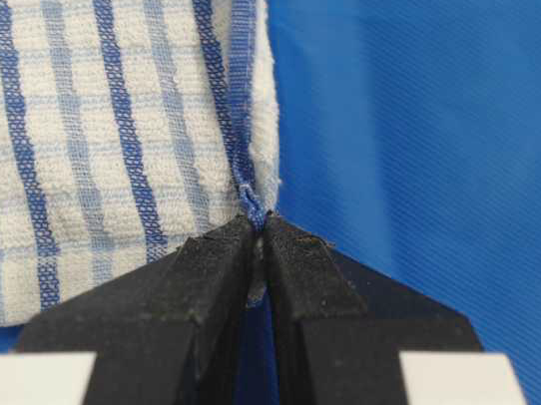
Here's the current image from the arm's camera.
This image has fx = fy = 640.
Does pixel [367, 165] appear deeper in the image than pixel [433, 384]? (Y/N) Y
In this picture, how far from the camera is pixel [85, 2]? 16.1 cm
what's the real distance pixel [433, 384] to pixel [367, 165] 10.4 cm
